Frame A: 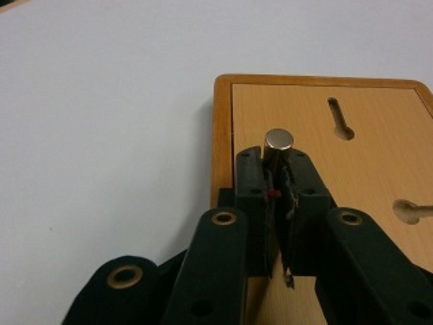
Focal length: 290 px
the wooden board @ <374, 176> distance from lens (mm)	106
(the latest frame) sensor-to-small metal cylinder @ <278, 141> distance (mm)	90
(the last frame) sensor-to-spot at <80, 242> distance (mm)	129
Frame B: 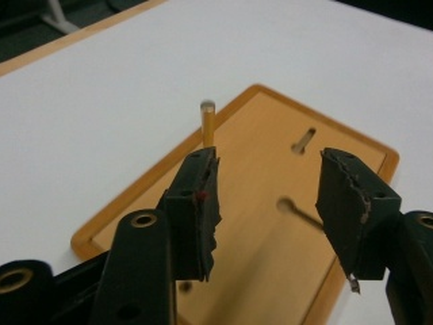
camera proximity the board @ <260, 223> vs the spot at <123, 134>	board @ <260, 223>
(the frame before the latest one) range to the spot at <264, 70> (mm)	202
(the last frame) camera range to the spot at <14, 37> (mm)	1518
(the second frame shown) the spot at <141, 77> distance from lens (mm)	271
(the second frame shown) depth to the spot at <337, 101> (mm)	254
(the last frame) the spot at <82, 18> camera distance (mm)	1618
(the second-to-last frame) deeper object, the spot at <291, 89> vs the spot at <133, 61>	spot at <133, 61>
